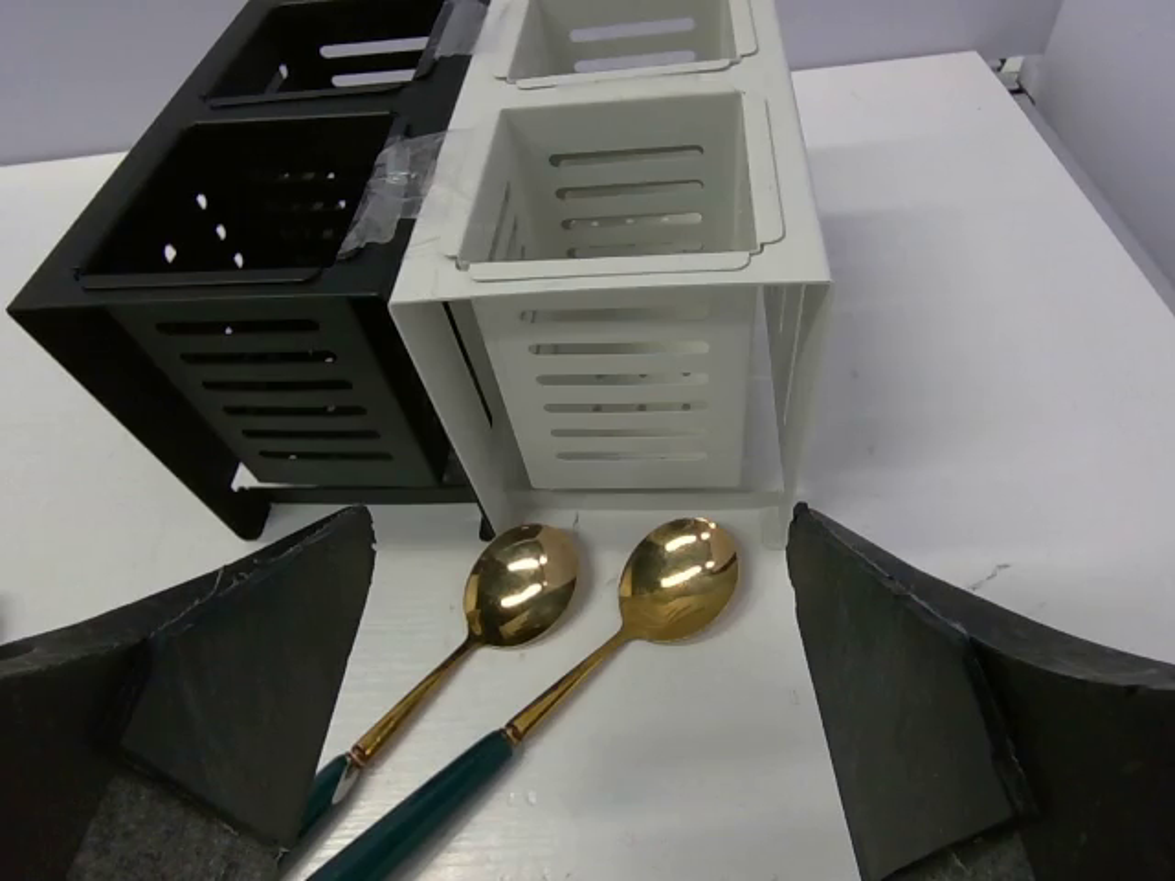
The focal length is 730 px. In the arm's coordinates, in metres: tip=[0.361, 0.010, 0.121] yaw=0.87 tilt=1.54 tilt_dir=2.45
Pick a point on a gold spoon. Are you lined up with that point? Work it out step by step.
Gold spoon: at (680, 579)
Spot straight below the gripper: (628, 701)
Gap right in the image ≈ 0.019 m
Gap up in the image ≈ 0.036 m
Image right, in the arm's axes = (cos(yaw), sin(yaw)) = (cos(0.87), sin(0.87)) = (0.645, 0.764)
Image up, in the arm's axes = (-sin(yaw), cos(yaw)) = (-0.764, 0.645)
Move = gap right * image right + gap up * image up = 0.019 * (0.645, 0.764) + 0.036 * (-0.764, 0.645) = (-0.015, 0.038) m
Target = tip + move = (0.361, 0.010) + (-0.015, 0.038) = (0.346, 0.048) m
Length of the move = sqrt((-0.015)^2 + 0.038^2) = 0.041 m
Lined up (within 0.02 m)? 0.041 >= 0.02, so no
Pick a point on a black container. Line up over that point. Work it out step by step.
Black container: at (197, 298)
Spot straight below the gripper: (628, 701)
Gap right in the image ≈ -0.100 m
Gap up in the image ≈ 0.066 m
Image right, in the arm's axes = (cos(yaw), sin(yaw)) = (cos(0.87), sin(0.87)) = (0.645, 0.764)
Image up, in the arm's axes = (-sin(yaw), cos(yaw)) = (-0.764, 0.645)
Move = gap right * image right + gap up * image up = -0.100 * (0.645, 0.764) + 0.066 * (-0.764, 0.645) = (-0.115, -0.034) m
Target = tip + move = (0.361, 0.010) + (-0.115, -0.034) = (0.246, -0.024) m
Length of the move = sqrt((-0.115)^2 + (-0.034)^2) = 0.120 m
Already lined up (within 0.02 m)? 0.120 >= 0.02, so no
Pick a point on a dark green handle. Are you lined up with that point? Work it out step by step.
Dark green handle: at (423, 815)
Spot straight below the gripper: (628, 701)
Gap right in the image ≈ -0.061 m
Gap up in the image ≈ -0.035 m
Image right, in the arm's axes = (cos(yaw), sin(yaw)) = (cos(0.87), sin(0.87)) = (0.645, 0.764)
Image up, in the arm's axes = (-sin(yaw), cos(yaw)) = (-0.764, 0.645)
Move = gap right * image right + gap up * image up = -0.061 * (0.645, 0.764) + (-0.035) * (-0.764, 0.645) = (-0.013, -0.069) m
Target = tip + move = (0.361, 0.010) + (-0.013, -0.069) = (0.348, -0.059) m
Length of the move = sqrt((-0.013)^2 + (-0.069)^2) = 0.070 m
Lined up (within 0.02 m)? 0.070 >= 0.02, so no
